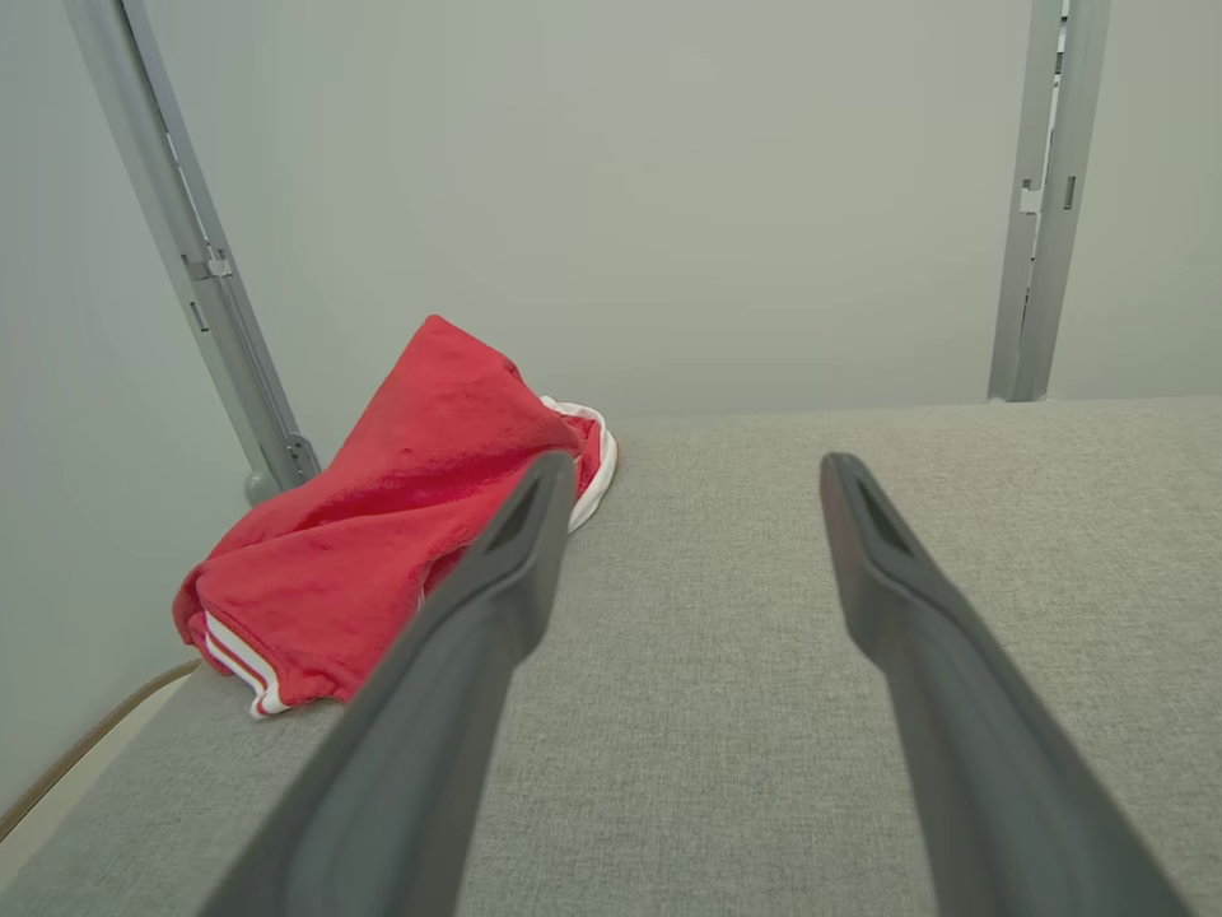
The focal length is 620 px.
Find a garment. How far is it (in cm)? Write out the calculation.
Location: (316, 577)
Endpoints: (254, 689), (531, 392)
Span in the image = √((531 − 254)² + (689 − 392)²) = 406 px
Physical span ≈ 19.8 cm
Distance = focal length × physical span ÷ span in the image = 620 × 19.8 ÷ 406 = 30.2 cm
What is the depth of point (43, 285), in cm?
53.1
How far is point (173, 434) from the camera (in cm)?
66.5
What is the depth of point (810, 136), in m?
0.684
